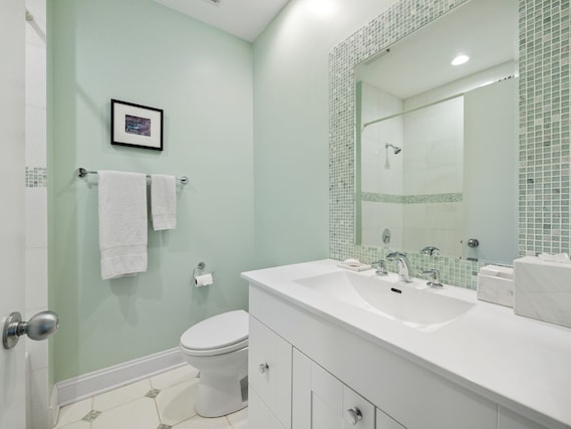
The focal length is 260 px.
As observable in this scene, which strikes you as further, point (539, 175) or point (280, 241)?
point (280, 241)

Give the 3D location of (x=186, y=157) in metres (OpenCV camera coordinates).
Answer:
(-0.73, -0.42, 1.88)

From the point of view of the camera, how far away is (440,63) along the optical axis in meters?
1.07

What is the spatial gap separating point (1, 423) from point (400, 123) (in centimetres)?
150

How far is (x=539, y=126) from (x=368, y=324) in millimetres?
779

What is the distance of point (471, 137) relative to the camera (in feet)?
3.27

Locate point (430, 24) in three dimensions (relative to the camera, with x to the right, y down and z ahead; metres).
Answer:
(0.57, -0.75, 1.07)

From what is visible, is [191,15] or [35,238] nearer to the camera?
[35,238]

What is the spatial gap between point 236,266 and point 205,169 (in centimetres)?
82

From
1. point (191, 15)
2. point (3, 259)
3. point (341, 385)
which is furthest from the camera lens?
point (191, 15)

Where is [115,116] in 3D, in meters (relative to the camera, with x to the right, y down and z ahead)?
(-1.07, -0.62, 1.59)

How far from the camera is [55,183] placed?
1.44 meters

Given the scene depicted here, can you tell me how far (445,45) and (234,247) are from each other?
1755 millimetres

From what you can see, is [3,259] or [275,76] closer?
[3,259]

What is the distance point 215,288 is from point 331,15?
1.95 meters

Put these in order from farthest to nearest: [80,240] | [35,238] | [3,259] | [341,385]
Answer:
[80,240]
[35,238]
[341,385]
[3,259]

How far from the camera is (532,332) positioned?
664 mm

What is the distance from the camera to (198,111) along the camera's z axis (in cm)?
194

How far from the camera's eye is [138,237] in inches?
63.9

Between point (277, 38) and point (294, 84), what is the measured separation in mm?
451

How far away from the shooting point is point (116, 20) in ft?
5.33

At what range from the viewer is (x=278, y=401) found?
96 centimetres

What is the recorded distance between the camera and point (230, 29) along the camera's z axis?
204cm
